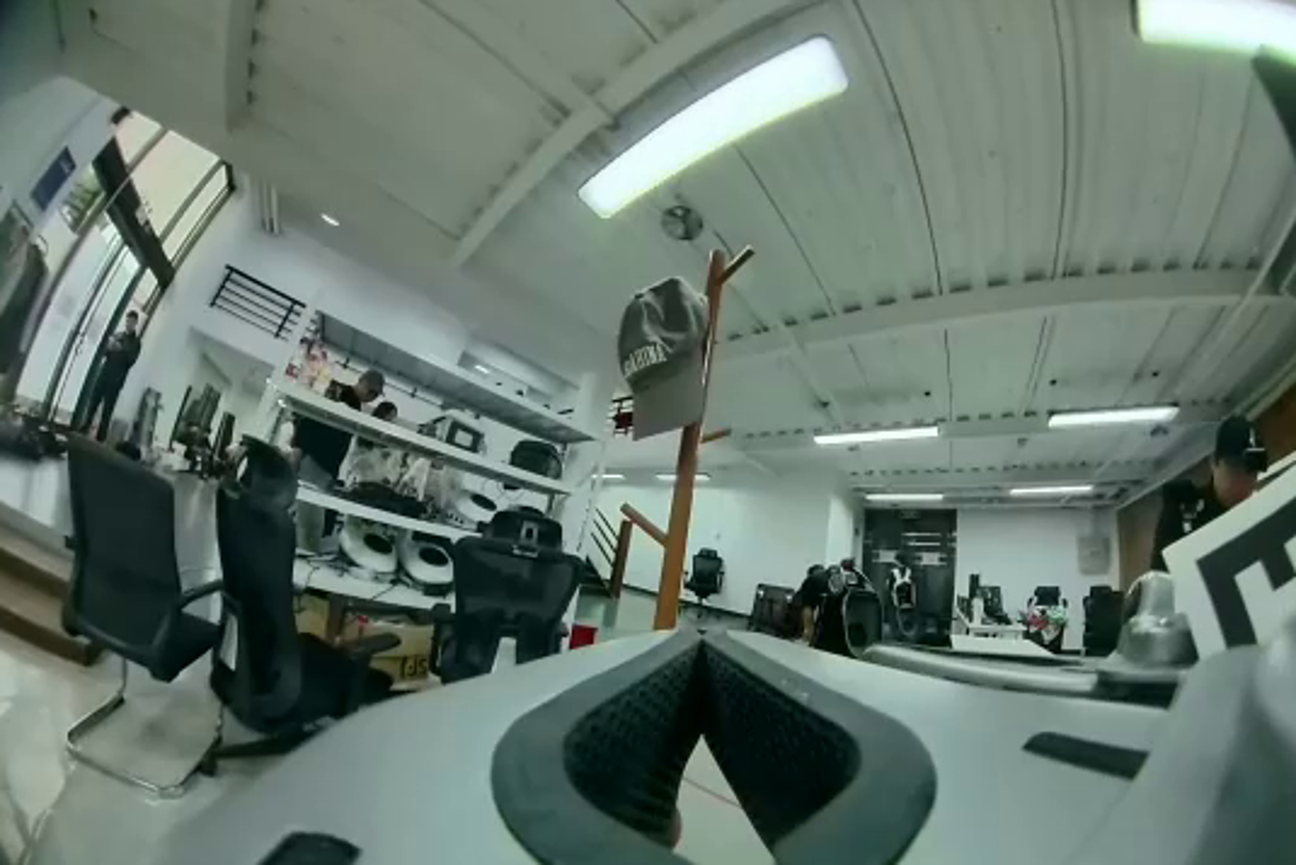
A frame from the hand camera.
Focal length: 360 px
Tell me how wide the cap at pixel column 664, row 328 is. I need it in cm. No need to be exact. 11 centimetres
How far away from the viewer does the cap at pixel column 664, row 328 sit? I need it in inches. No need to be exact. 19 inches
